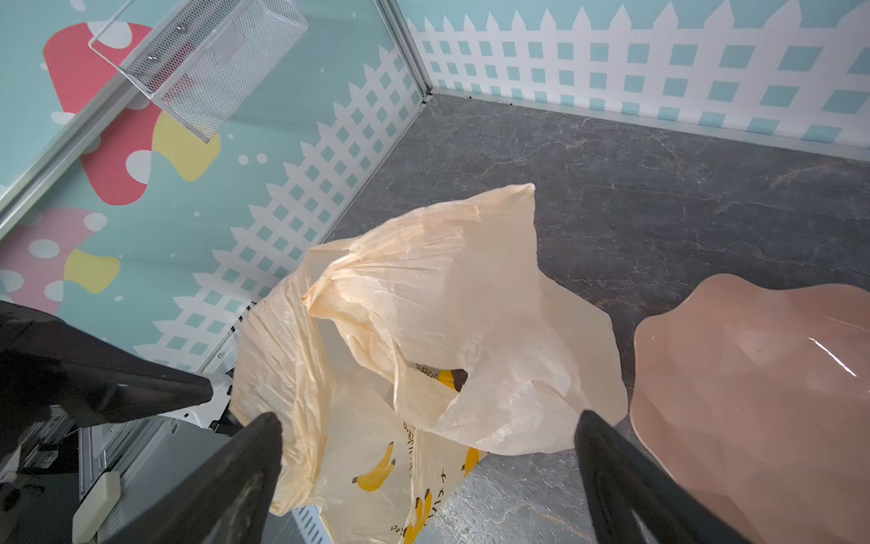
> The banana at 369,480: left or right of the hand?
Left
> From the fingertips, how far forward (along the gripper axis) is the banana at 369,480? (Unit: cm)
10.9 cm
